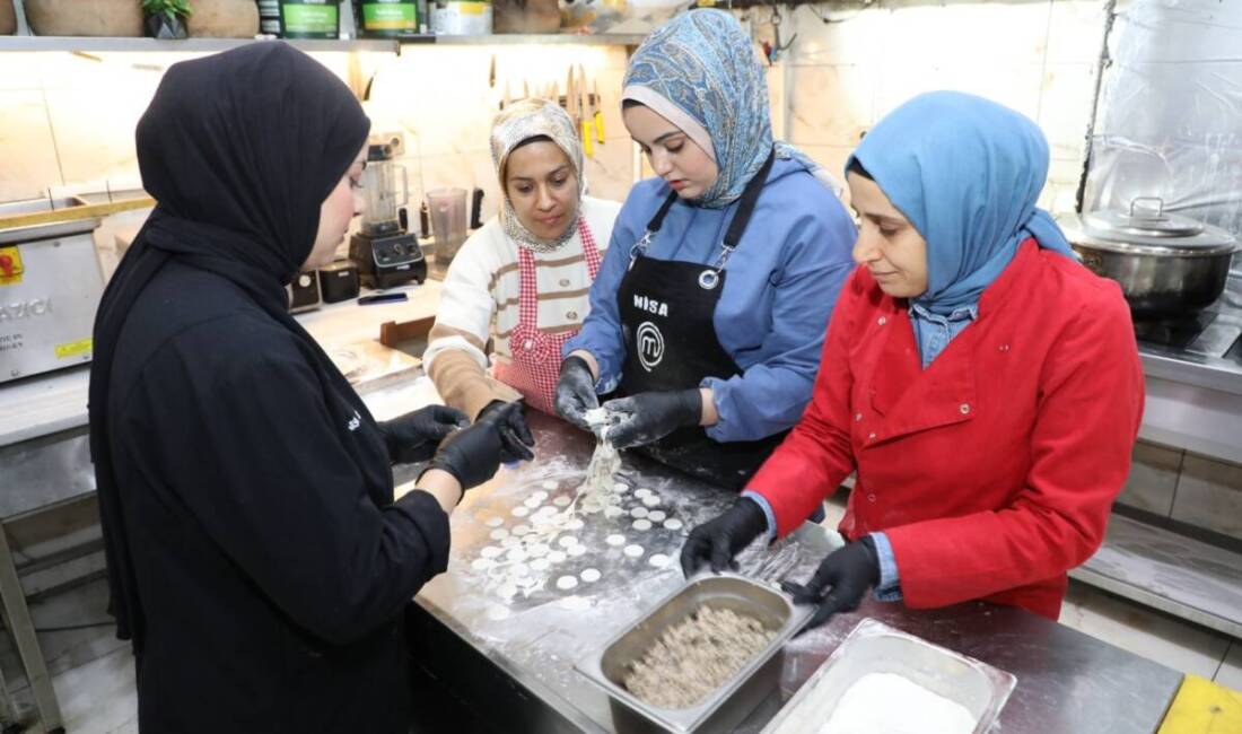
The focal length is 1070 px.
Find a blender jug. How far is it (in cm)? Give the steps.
Position in the image: (383, 191)
Edges: (383, 145), (383, 234)
Apparent size = 234 - 145 = 89 px
Physical size ≈ 23.7 cm
Distance = focal length * physical size / apparent size = 1070 * 23.7 / 89 = 284.9 cm
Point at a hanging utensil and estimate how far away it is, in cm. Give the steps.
Position in the image: (585, 114)
Edges: (579, 63), (591, 157)
Apparent size = sqrt((591 - 579)^2 + (157 - 63)^2) = 95 px
Physical size ≈ 29.4 cm
Distance = focal length * physical size / apparent size = 1070 * 29.4 / 95 = 331.1 cm
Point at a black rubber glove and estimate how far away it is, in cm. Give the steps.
Position in the image: (654, 414)
Edges: (609, 428), (702, 401)
Apparent size = sqrt((702 - 609)^2 + (428 - 401)^2) = 97 px
Physical size ≈ 15.4 cm
Distance = focal length * physical size / apparent size = 1070 * 15.4 / 97 = 169.9 cm
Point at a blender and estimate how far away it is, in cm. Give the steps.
Position in the image: (385, 226)
Edges: (379, 143), (390, 287)
Apparent size = sqrt((390 - 379)^2 + (287 - 143)^2) = 144 px
Physical size ≈ 38.0 cm
Distance = focal length * physical size / apparent size = 1070 * 38.0 / 144 = 282.4 cm
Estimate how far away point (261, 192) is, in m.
1.295
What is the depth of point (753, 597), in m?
1.411
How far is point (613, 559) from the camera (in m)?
1.592
